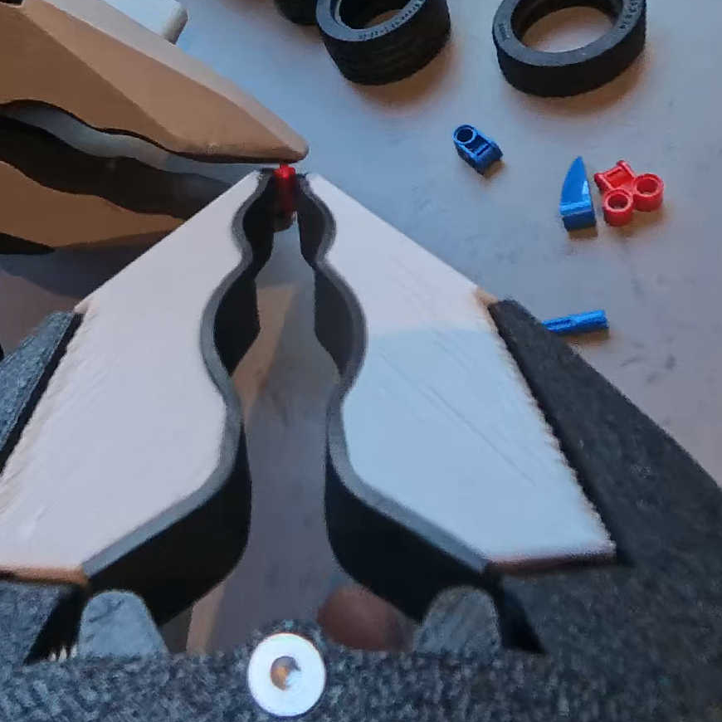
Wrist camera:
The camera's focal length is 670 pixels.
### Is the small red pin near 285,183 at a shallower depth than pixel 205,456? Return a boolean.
False

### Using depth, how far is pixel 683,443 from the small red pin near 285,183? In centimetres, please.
10.7 centimeters

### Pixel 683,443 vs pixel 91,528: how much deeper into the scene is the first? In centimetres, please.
9.8 centimeters

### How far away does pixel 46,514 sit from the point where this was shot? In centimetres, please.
6.8 centimeters

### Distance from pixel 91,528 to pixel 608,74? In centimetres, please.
18.9 centimeters

